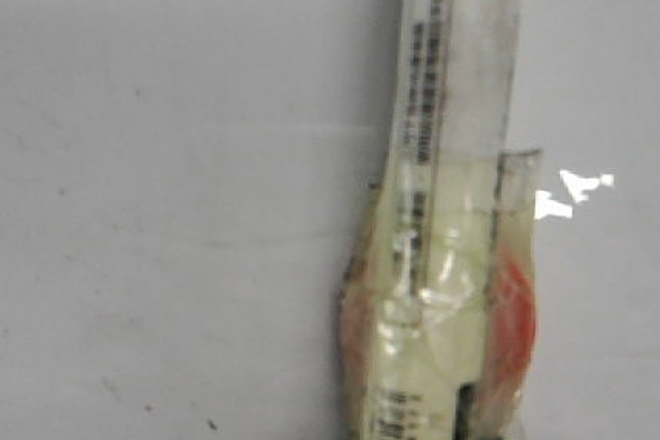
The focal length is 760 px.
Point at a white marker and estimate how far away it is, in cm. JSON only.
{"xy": [439, 285], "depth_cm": 8.8}
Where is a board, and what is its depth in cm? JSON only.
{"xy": [113, 211], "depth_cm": 11.4}
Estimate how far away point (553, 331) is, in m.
0.125
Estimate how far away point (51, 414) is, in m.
0.119
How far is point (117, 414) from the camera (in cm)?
12.0
